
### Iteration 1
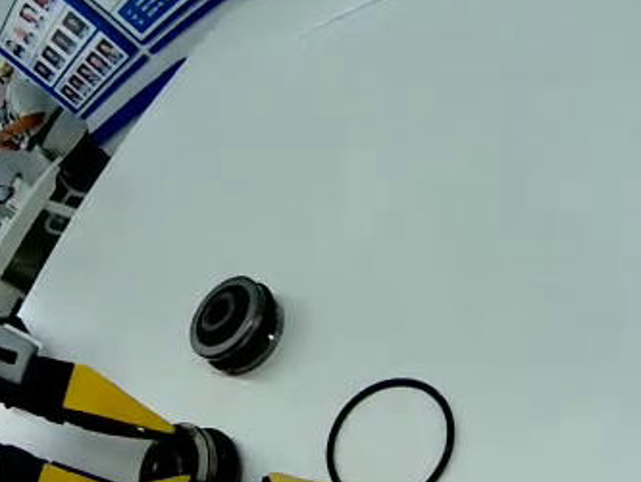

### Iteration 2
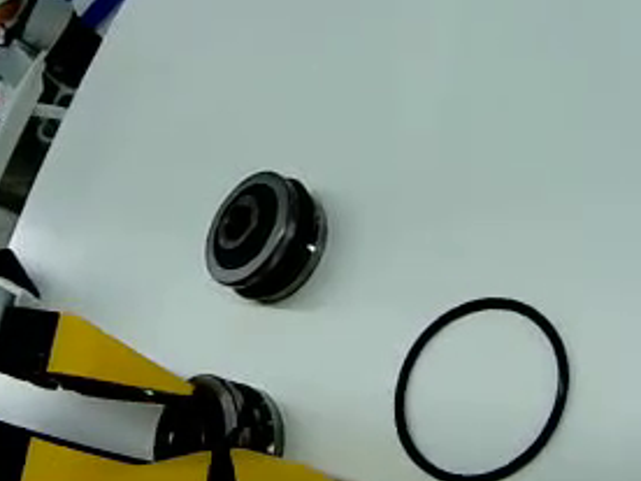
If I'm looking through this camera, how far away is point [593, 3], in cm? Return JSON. {"estimate_cm": 12.0}
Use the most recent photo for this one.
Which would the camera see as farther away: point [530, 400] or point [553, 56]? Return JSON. {"estimate": "point [553, 56]"}
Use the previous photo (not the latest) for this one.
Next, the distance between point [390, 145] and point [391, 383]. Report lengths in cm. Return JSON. {"estimate_cm": 13.0}
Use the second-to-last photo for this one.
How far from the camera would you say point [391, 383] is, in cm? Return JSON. {"estimate_cm": 13.2}
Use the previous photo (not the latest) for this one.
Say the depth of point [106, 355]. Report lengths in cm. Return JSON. {"estimate_cm": 24.8}
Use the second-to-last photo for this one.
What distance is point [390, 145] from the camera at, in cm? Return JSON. {"estimate_cm": 21.6}
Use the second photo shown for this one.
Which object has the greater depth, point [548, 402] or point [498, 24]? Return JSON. {"estimate": "point [498, 24]"}
